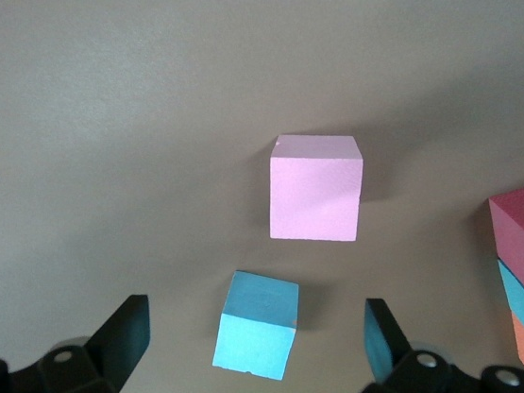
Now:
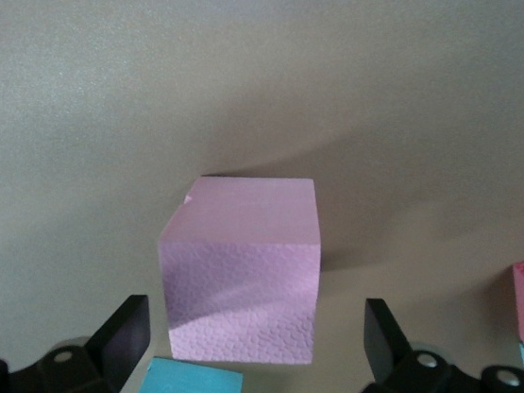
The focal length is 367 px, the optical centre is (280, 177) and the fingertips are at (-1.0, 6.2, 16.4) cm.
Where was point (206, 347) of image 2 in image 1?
[291, 228]
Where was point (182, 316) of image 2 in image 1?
[279, 206]
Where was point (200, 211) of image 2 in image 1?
[289, 147]
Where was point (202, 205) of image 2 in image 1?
[289, 145]
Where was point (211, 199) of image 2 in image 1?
[294, 143]
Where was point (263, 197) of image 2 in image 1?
[325, 143]
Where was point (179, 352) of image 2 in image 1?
[275, 233]
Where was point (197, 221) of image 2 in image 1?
[289, 151]
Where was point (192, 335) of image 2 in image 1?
[284, 220]
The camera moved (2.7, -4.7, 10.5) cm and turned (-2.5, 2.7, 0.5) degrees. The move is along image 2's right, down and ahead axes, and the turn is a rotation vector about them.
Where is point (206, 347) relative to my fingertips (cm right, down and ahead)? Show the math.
In image 1: (291, 228)
Lens distortion: small
Corrected for the turn = (291, 228) rotated by (2.5, -2.7, -0.5) degrees = (274, 212)
Shift in y = 212 - 347 = -135 px
Pixels from centre = 212 - 177 = 35 px
Depth = (focal length · move down - pixels from centre · move ahead) / shift = (367 · (-4.7) - 35 · 10.5) / (-135) = (-1724.9 - 367.5) / (-135) = -2092.4 / (-135) = 15.5 cm
Right of the camera = (x - centre x) · depth / focal length = (206 - 280) · 15.5 / 367 = -3.1 cm
Down from the camera = (y - centre y) · depth / focal length = (347 - 177) · 15.5 / 367 = 7.2 cm
From the fingertips = (right, down, depth) - fingertips = (-3.1, 7.2, 15.5) - (-1.0, 6.2, 16.4) = (-2.1, 1.0, -0.9) cm
Between the fingers? maybe
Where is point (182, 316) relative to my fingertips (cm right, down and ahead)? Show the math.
In image 1: (279, 206)
Lens distortion: small
Corrected for the turn = (279, 206) rotated by (2.5, -2.7, -0.5) degrees = (262, 190)
Shift in y = 190 - 316 = -126 px
Pixels from centre = 190 - 177 = 13 px
Depth = (focal length · move down - pixels from centre · move ahead) / shift = (367 · (-4.7) - 13 · 10.5) / (-126) = (-1724.9 - 136.5) / (-126) = -1861.4 / (-126) = 14.8 cm
Right of the camera = (x - centre x) · depth / focal length = (182 - 280) · 14.8 / 367 = -4.0 cm
Down from the camera = (y - centre y) · depth / focal length = (316 - 177) · 14.8 / 367 = 5.6 cm
From the fingertips = (right, down, depth) - fingertips = (-4.0, 5.6, 14.8) - (-1.0, 6.2, 16.4) = (-3.0, -0.6, -1.6) cm
Between the fingers? maybe
